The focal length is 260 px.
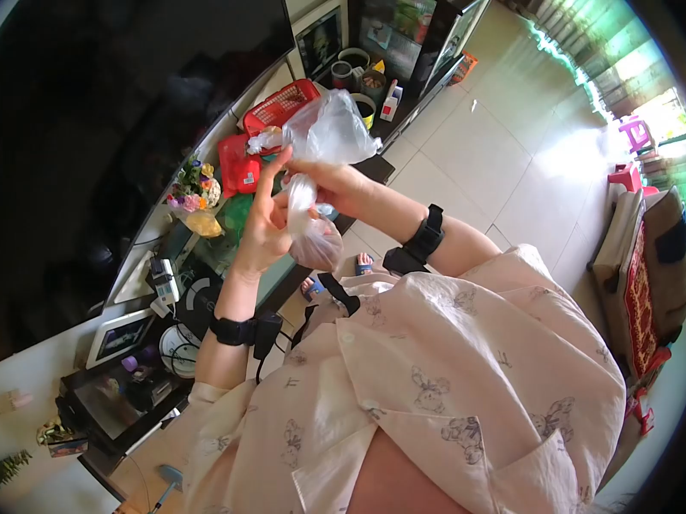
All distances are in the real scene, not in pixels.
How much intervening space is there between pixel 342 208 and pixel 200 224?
0.621 meters

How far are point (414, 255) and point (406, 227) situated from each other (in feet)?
0.134

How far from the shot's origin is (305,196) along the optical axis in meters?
0.328

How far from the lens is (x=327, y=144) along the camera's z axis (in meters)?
0.332

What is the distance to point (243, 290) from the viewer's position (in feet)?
1.048

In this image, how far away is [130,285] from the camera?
83.8 centimetres

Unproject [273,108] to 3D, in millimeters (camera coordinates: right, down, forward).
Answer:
(-232, -530, 802)

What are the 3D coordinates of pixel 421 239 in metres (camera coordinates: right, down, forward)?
(0.105, -0.022, 0.341)

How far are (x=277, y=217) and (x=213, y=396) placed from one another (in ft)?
0.843

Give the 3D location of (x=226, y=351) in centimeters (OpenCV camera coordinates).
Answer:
(-15.3, 12.8, 31.0)

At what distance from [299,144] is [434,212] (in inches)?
8.45

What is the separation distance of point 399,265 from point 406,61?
3.140 ft

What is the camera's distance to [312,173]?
34.3 centimetres

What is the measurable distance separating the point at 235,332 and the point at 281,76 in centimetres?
89.2

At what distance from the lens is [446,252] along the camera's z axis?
33.5 centimetres

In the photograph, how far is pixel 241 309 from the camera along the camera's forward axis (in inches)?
12.76

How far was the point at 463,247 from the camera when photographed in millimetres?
314

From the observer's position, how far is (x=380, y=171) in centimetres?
102.7
